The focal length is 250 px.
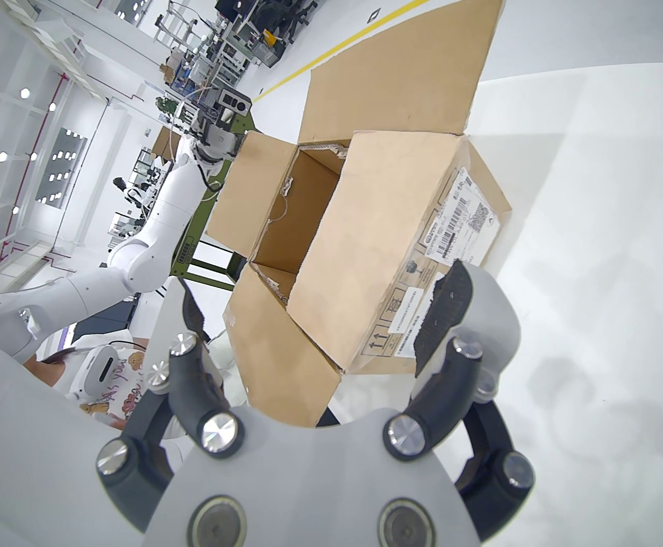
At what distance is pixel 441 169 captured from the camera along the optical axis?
0.20 metres

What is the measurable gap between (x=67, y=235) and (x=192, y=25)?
5.00 meters

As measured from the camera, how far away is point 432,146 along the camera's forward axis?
21.3cm

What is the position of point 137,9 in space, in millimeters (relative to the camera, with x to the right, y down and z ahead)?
(-3780, -5264, 4487)

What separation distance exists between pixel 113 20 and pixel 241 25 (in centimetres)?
336.5

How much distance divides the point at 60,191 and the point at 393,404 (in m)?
7.58

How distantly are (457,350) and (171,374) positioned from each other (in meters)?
0.09

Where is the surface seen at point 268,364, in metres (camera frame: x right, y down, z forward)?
(-0.067, 0.124, 0.307)

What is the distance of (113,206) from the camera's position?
206.92 inches

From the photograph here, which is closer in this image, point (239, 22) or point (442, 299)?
point (442, 299)

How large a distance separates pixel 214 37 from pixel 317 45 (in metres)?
2.69

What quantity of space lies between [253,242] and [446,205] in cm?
33.8

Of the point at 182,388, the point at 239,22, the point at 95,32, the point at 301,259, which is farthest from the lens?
the point at 95,32

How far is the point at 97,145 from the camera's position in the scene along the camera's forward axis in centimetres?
510.8

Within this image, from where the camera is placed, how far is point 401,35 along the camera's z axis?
23.7cm

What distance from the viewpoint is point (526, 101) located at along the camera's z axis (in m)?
0.30

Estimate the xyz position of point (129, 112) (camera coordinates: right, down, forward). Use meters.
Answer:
(-4.346, -3.444, 5.296)

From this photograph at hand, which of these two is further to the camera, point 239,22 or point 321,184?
point 239,22

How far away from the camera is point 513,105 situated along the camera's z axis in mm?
318

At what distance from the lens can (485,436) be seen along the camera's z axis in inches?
2.67

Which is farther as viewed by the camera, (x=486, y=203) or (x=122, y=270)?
(x=122, y=270)

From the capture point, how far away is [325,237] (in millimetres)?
294

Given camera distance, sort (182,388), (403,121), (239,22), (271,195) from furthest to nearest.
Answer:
1. (239,22)
2. (271,195)
3. (403,121)
4. (182,388)
